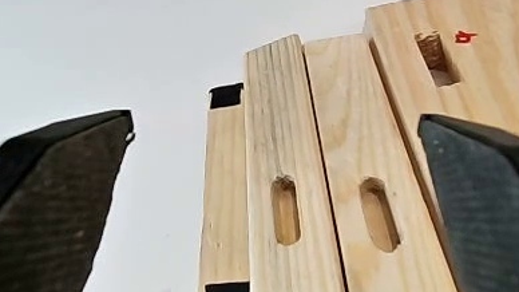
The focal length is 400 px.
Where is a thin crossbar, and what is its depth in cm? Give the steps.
Position in the image: (226, 221)
Edge pixels: (203, 217), (248, 217)
Apparent size = 248 − 203 = 45 px
Actual size ≈ 2.0 cm
Depth = focal length × actual size / apparent size = 400 × 2.0 / 45 = 17.8 cm
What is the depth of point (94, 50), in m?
0.31
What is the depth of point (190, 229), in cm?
19.5
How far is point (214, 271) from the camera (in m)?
0.16
